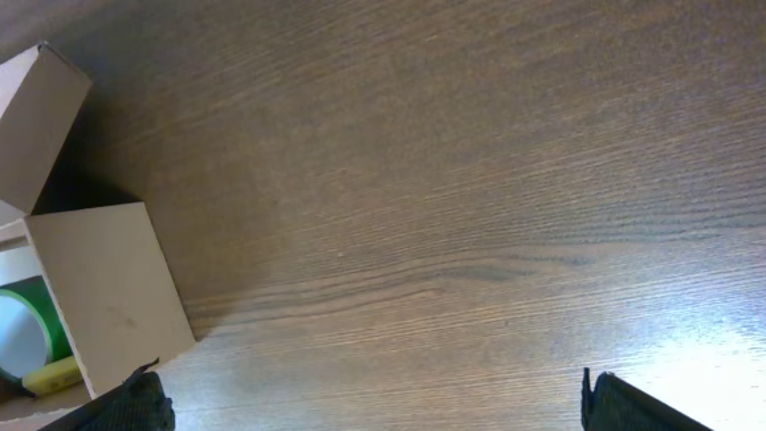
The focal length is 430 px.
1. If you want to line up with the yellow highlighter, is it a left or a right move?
left
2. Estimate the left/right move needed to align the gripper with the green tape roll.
left: 31.3 cm
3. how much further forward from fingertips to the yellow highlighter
20.3 cm
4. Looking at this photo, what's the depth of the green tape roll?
36.8 cm
